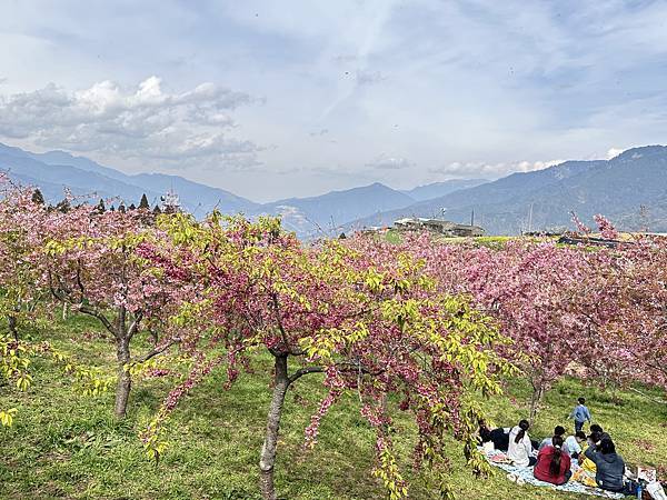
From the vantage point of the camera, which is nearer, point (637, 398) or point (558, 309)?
point (558, 309)

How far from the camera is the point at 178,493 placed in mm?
9805

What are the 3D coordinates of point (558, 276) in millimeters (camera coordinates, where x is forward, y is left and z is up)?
(19797, -9519, -1105)

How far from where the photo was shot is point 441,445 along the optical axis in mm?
7664

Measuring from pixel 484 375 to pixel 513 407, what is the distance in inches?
601

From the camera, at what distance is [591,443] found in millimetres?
14102

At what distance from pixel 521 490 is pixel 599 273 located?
6.56 metres

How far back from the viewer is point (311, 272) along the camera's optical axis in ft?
27.3

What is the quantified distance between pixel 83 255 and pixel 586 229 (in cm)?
1612

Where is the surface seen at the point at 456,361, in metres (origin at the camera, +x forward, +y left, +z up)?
(7.32, -1.92, -1.75)

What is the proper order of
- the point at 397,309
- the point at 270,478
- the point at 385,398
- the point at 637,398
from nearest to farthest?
1. the point at 397,309
2. the point at 270,478
3. the point at 385,398
4. the point at 637,398

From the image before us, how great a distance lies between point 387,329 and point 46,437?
9.05m

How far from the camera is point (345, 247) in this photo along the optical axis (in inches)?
368

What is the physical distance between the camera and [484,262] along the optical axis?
2375 cm

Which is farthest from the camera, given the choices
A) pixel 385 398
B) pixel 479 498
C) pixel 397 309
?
pixel 385 398

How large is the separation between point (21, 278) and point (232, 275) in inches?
334

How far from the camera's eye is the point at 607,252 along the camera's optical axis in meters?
16.7

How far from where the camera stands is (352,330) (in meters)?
6.98

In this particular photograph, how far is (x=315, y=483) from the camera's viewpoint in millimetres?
11094

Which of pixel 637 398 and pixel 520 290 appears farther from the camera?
pixel 637 398

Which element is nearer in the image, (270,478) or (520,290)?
(270,478)

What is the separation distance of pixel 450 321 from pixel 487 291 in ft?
42.1

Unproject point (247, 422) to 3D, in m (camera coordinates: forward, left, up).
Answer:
(14.00, 2.58, -5.17)
